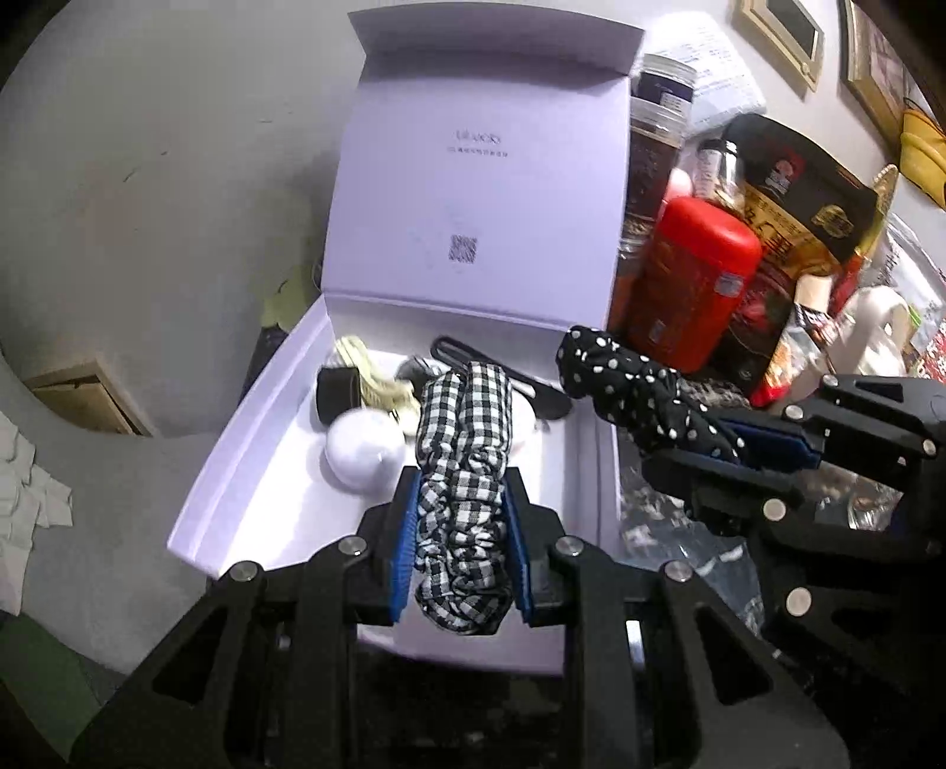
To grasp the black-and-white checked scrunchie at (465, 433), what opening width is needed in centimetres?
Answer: 2.5 cm.
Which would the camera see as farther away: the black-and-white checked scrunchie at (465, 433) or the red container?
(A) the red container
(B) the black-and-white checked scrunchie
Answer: A
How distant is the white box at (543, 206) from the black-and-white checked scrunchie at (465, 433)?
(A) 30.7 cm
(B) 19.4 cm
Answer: B
